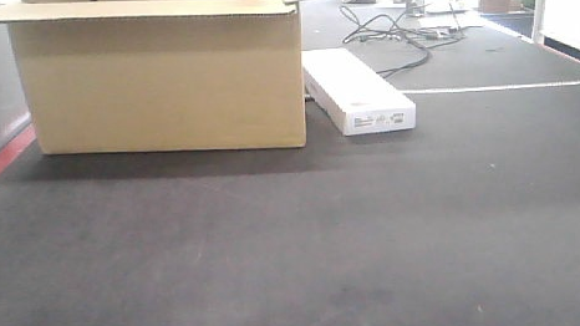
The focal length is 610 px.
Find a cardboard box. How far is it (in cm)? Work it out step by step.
Pixel: (123, 76)
Edge pixels: (21, 78), (301, 72)
Apparent size = √((301 − 21)² + (78 − 72)²) = 280 px
Real size ≈ 44.2 cm
Depth = focal length × real size / apparent size = 610 × 44.2 / 280 = 96.3 cm
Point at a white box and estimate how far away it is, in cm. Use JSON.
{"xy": [361, 103], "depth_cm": 113.9}
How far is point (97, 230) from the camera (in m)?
0.800
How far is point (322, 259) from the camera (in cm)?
72.0
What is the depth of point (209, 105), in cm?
102.0
